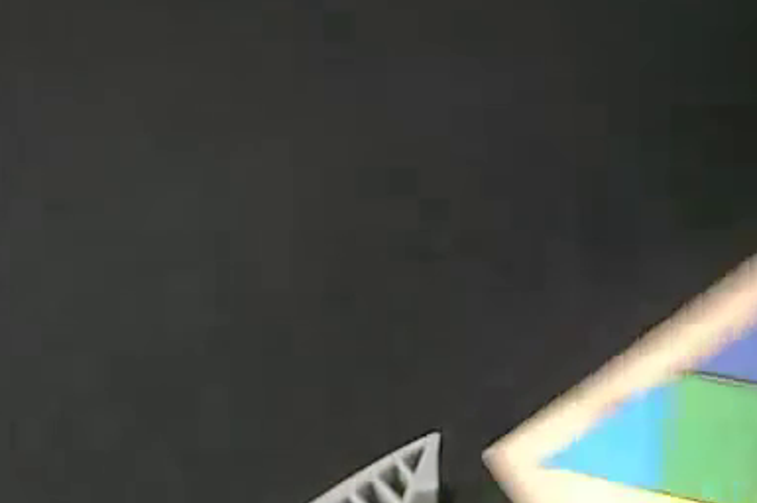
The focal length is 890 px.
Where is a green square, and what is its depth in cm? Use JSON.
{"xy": [730, 427], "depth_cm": 26.4}
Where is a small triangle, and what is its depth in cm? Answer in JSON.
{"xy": [620, 447], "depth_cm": 26.7}
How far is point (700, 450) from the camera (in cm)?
26.5
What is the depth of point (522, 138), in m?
0.272
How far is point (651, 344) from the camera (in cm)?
26.7
